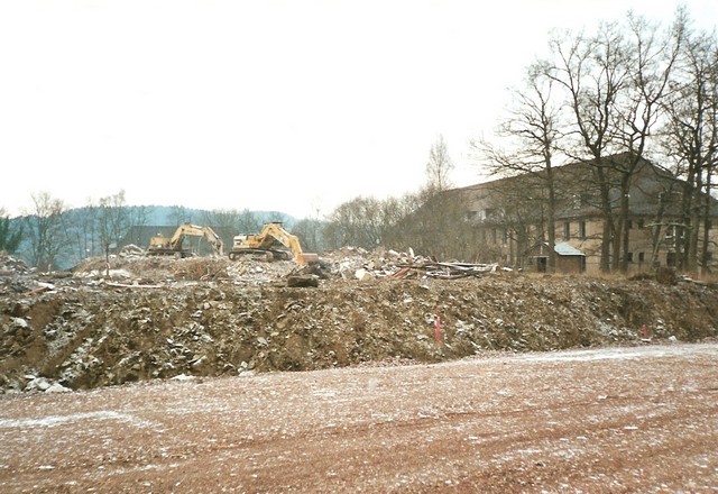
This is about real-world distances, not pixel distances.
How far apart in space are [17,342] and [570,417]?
10248 mm

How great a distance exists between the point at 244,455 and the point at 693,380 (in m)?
8.15

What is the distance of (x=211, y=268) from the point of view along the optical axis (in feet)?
77.4

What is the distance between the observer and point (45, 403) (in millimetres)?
7742

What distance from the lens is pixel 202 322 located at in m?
11.5

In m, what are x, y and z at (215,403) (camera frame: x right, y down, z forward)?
(-2.20, 2.41, 7.41)

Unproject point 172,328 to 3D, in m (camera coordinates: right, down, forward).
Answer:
(-4.27, 1.86, 11.02)

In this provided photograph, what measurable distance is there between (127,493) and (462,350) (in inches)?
373

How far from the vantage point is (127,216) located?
75062 mm

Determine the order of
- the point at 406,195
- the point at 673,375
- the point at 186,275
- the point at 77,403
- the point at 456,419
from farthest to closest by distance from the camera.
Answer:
the point at 406,195
the point at 186,275
the point at 673,375
the point at 77,403
the point at 456,419

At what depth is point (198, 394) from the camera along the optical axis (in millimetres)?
8094

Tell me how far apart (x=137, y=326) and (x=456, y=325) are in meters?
8.12

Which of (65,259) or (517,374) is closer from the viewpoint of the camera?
(517,374)

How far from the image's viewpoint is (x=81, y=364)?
9.48m

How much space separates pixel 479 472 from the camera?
464 cm

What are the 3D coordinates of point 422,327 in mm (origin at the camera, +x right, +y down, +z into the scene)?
(1698, 2149, 12914)

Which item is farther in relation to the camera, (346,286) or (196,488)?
(346,286)

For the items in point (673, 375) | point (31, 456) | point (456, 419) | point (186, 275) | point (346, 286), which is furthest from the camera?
point (186, 275)

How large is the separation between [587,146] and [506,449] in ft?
81.2

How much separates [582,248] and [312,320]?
37.7m

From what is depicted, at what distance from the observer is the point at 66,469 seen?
4.84 meters

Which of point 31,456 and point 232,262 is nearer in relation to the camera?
point 31,456

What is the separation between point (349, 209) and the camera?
2660 inches
